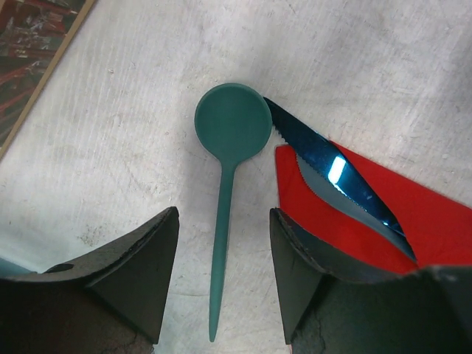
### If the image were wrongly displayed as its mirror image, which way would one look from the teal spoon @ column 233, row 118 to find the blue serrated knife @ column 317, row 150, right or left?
left

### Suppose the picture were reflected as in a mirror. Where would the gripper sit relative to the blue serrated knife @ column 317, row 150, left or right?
right

